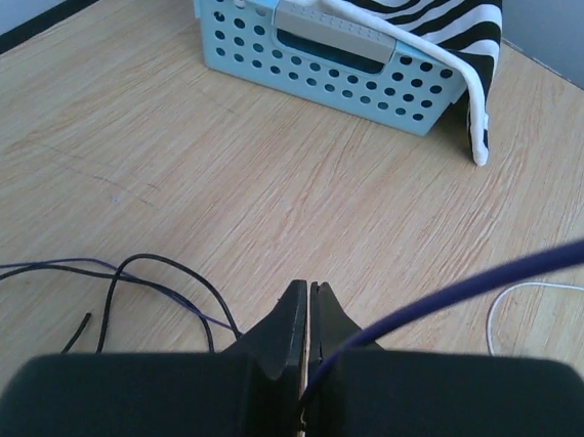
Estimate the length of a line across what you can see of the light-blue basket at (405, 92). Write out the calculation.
True span ≈ 19.1 cm
Opposite edges: (199, 19), (454, 101)
Span in pixels = sqrt((454 - 199)^2 + (101 - 19)^2) = 268 px
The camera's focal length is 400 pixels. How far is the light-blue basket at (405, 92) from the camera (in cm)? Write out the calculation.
Distance = focal length * true span / span in pixels = 400 * 19.1 / 268 = 28.5 cm
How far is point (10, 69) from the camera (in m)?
0.288
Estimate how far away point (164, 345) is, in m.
0.230
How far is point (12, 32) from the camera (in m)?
0.323
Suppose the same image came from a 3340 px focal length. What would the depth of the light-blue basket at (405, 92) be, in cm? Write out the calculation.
Distance = focal length * true span / span in pixels = 3340 * 19.1 / 268 = 238.0 cm
